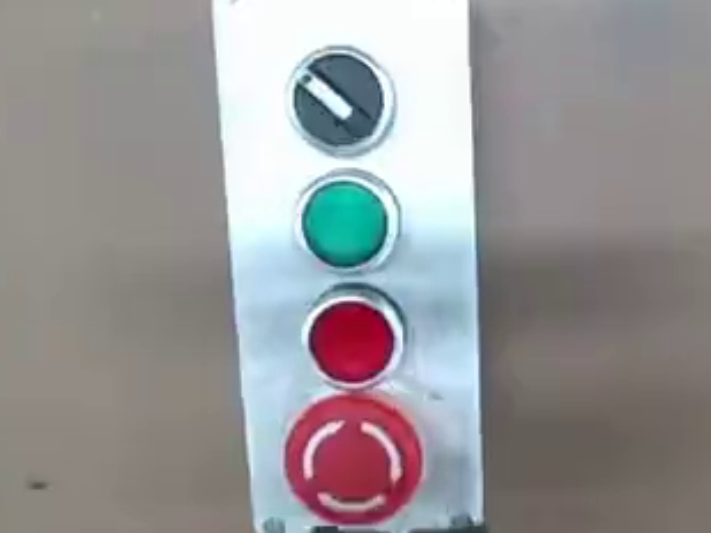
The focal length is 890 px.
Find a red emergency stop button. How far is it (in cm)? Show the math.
Position in the image: (353, 460)
Edges: (284, 458), (422, 458)
Apparent span = 422 - 284 = 138 px
True span ≈ 3.8 cm
Distance from the camera = focal length · true span / apparent span = 890 · 3.8 / 138 = 24.5 cm
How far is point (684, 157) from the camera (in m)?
0.315
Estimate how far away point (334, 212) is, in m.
0.245
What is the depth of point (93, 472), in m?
0.343
